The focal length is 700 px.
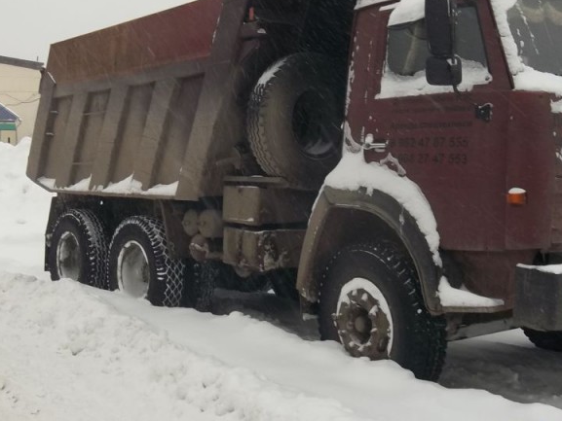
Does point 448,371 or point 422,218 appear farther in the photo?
point 448,371

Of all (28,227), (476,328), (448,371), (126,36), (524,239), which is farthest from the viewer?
(28,227)

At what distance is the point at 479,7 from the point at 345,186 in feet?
4.81

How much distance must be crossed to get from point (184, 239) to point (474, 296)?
11.5 feet

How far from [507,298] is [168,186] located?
364 centimetres

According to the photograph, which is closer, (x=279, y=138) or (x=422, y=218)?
(x=422, y=218)

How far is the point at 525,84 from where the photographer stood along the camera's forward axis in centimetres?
402

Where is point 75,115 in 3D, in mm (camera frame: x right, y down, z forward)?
(-2571, -1193, 8582)

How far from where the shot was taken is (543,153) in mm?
3910

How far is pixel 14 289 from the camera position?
23.7 feet

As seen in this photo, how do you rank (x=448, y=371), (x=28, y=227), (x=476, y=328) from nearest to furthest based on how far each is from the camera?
(x=476, y=328) < (x=448, y=371) < (x=28, y=227)

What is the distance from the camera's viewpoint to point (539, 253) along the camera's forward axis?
4.10m

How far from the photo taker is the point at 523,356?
6087 mm

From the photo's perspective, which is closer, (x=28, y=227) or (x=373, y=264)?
(x=373, y=264)

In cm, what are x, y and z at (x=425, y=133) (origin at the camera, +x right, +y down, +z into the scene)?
(92, -50, 453)

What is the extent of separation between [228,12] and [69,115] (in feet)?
11.7

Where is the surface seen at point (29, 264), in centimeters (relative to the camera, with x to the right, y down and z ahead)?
(-394, 85, 1088)

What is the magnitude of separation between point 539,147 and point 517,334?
3.55 meters

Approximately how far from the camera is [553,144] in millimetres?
3933

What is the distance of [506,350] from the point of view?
247 inches

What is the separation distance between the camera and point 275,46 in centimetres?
603

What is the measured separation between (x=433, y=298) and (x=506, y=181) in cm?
83

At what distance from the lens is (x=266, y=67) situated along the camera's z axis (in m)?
6.08
